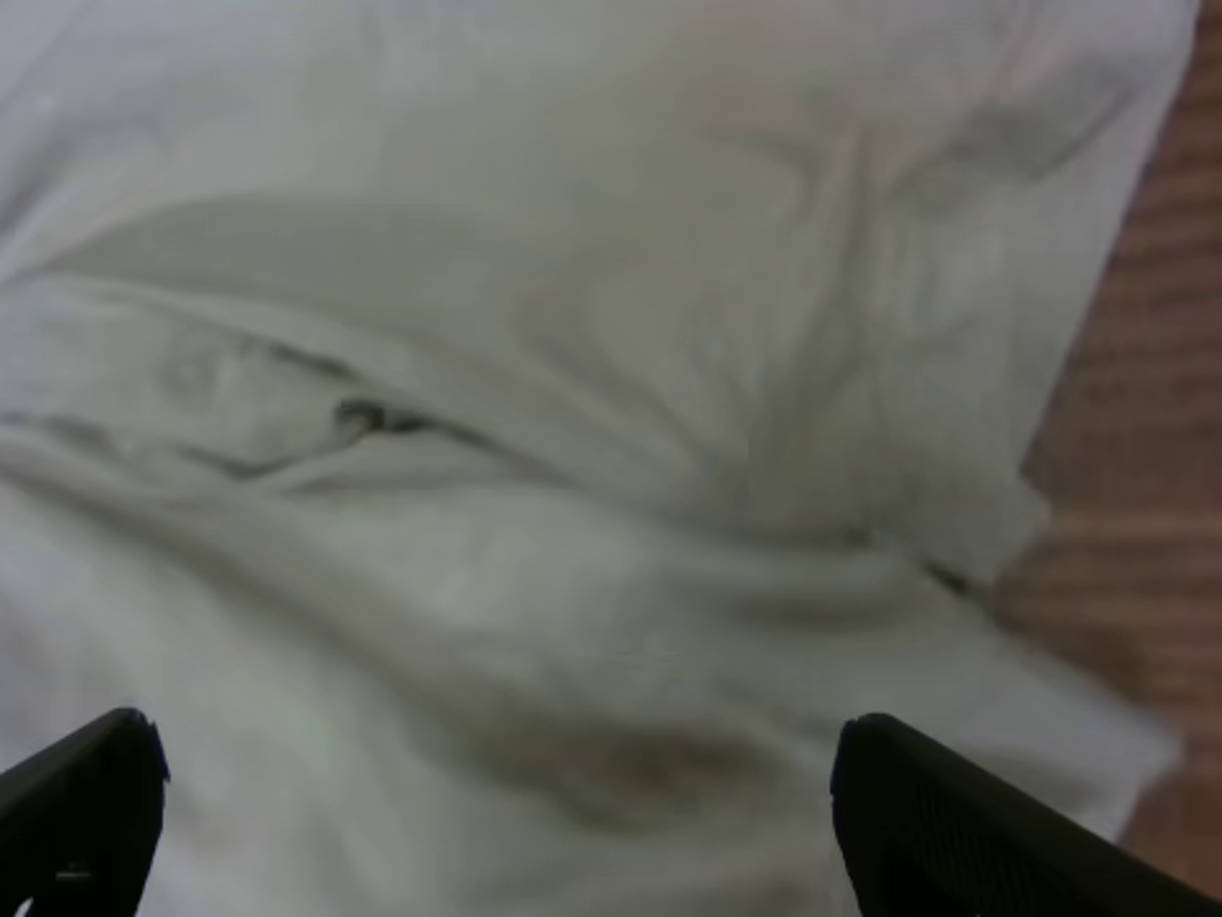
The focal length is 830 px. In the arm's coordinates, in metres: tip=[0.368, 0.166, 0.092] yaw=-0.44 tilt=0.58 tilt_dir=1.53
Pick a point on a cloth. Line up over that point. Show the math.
Cloth: pixel (675, 243)
Going straight down, the gripper lands at: (606, 646)
Error right in the picture: about 0.018 m
Error up in the picture: about 0.096 m
Picture right, in the arm's axes = (cos(yaw), sin(yaw)) = (cos(-0.44), sin(-0.44)) = (0.905, -0.426)
Picture up, in the arm's axes = (-sin(yaw), cos(yaw)) = (0.426, 0.905)
Move = error right * picture right + error up * picture up = 0.018 * (0.905, -0.426) + 0.096 * (0.426, 0.905) = (0.057, 0.079) m
New position = tip + move = (0.368, 0.166) + (0.057, 0.079) = (0.425, 0.245) m
Distance to move = sqrt(0.057^2 + 0.079^2) = 0.097 m
Lined up before moving (within 0.02 m)? 0.097 >= 0.02, so no
